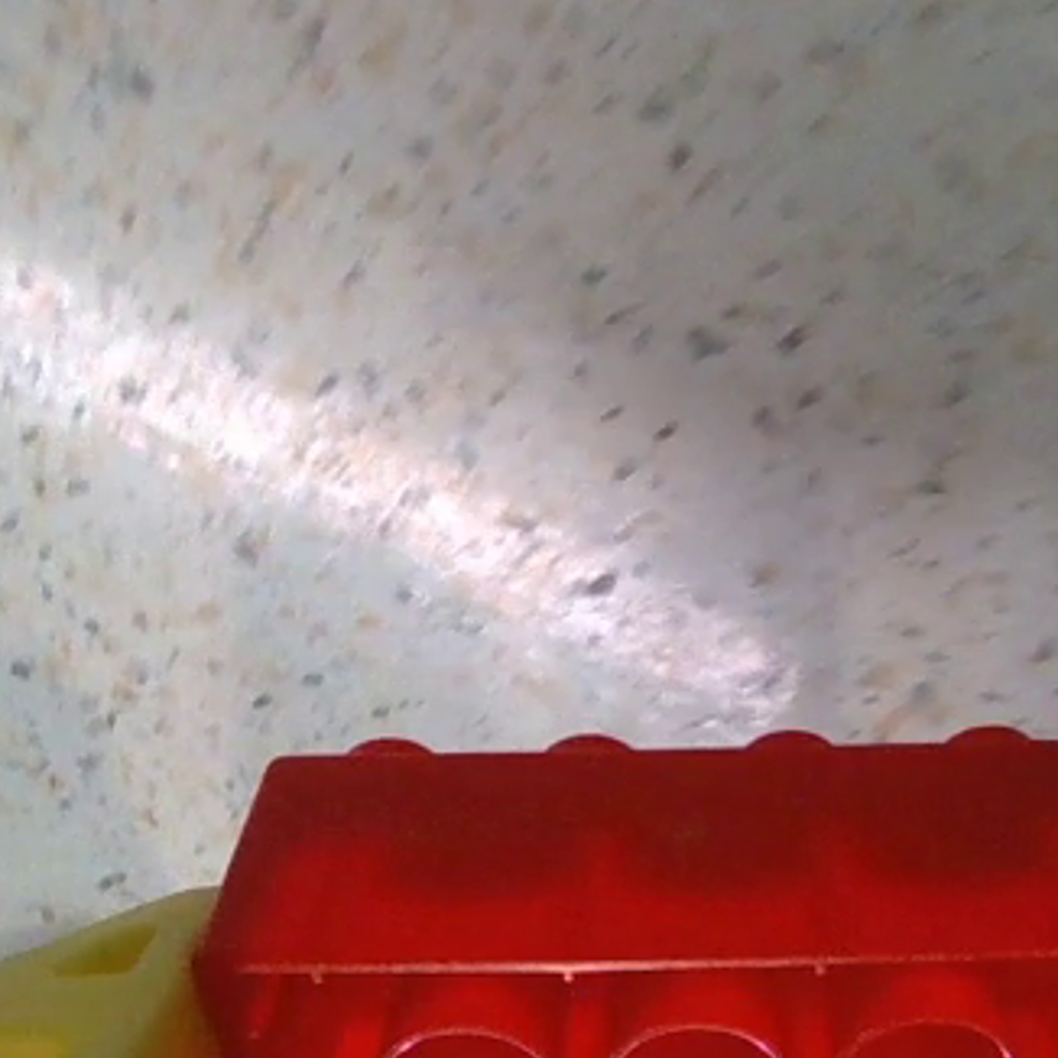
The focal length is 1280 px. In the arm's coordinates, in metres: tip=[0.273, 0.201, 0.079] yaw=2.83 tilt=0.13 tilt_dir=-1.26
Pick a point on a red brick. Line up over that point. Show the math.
Red brick: at (696, 903)
Spot straight below the gripper: (701, 965)
Gap right in the image ≈ 0.000 m
Gap up in the image ≈ 0.010 m
Image right, in the arm's axes = (cos(yaw), sin(yaw)) = (cos(2.83), sin(2.83)) = (-0.952, 0.307)
Image up, in the arm's axes = (-sin(yaw), cos(yaw)) = (-0.307, -0.952)
Move = gap right × image right + gap up × image up = 0.000 × (-0.952, 0.307) + 0.010 × (-0.307, -0.952) = (-0.003, -0.010) m
Goal = tip + move = (0.273, 0.201) + (-0.003, -0.010) = (0.270, 0.191) m
Distance to move = √((-0.003)² + (-0.010)²) = 0.010 m
Lined up before moving (within 0.02 m)? 0.010 < 0.02, so yes
